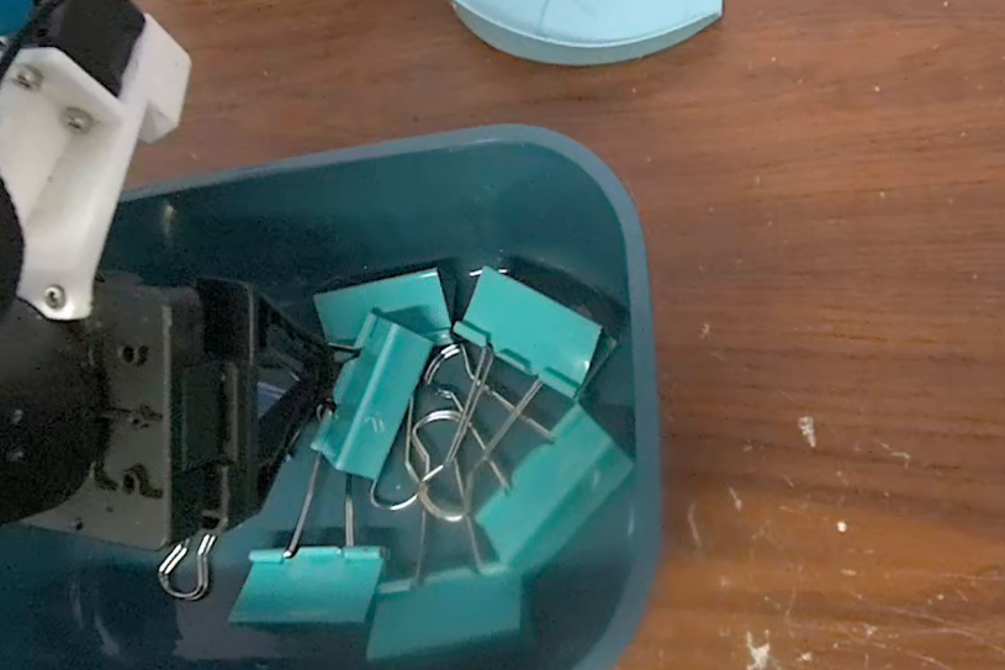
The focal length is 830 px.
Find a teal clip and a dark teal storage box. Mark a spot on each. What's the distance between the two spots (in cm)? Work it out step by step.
Teal clip: at (578, 464), depth: about 27.3 cm
Dark teal storage box: at (45, 634), depth: about 29.8 cm
Difference across the image: about 19.9 cm
Depth difference = 29.8 - 27.3 = 2.5 cm
Total distance = sqrt(difference across the image^2 + depth difference^2) = sqrt(19.9^2 + 2.5^2) = 20.1 cm
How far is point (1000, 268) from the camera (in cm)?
27.5
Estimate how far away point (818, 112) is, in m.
0.314
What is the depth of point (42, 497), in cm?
21.6
